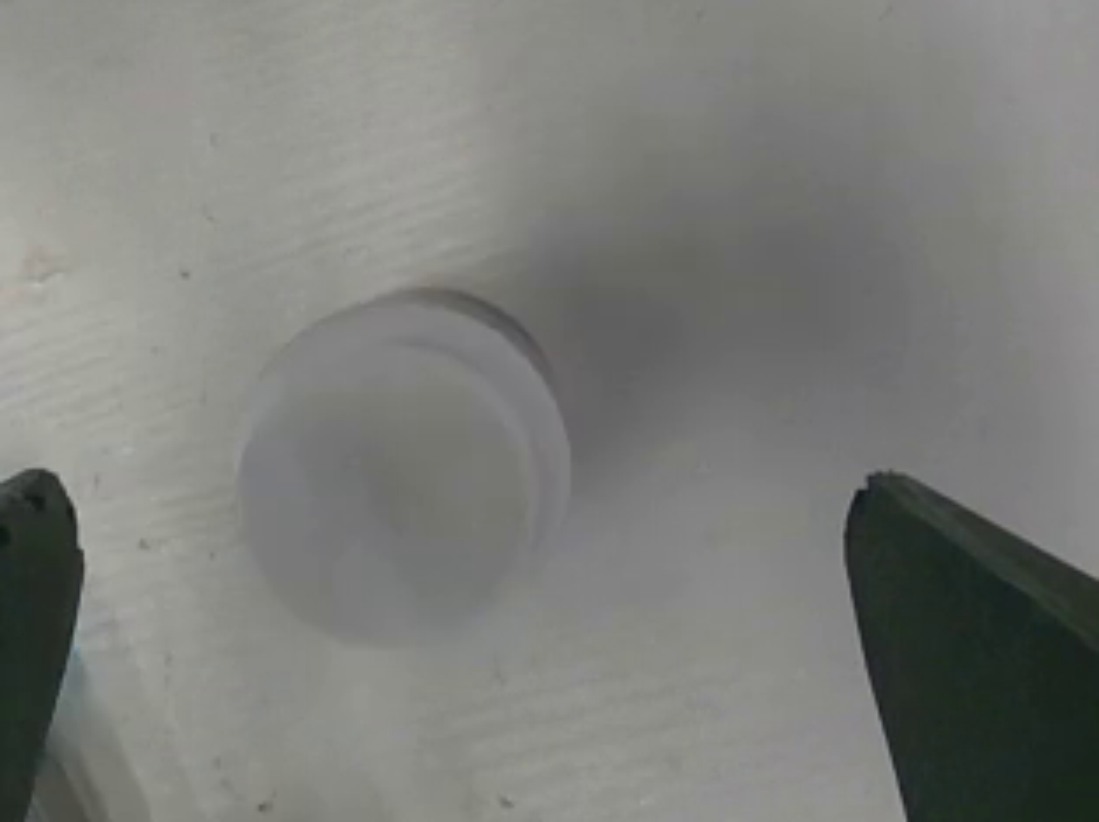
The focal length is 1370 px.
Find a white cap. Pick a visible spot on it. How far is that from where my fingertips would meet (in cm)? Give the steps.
Where the fingertips would meet: at (464, 500), depth ≈ 14.9 cm
White cap: at (407, 466), depth ≈ 17.7 cm
Forward = object depth − fingertip depth = 17.7 − 14.9 = 2.8 cm
Right of the fingertips ≈ -0.8 cm
Down from the fingertips ≈ -0.1 cm
Distance = √(forward² + right² + down²) = √(2.8² + (-0.8)² + (-0.1)²) = 2.9 cm
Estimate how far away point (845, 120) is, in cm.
25.6
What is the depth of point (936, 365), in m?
0.259
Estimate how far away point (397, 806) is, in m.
0.269
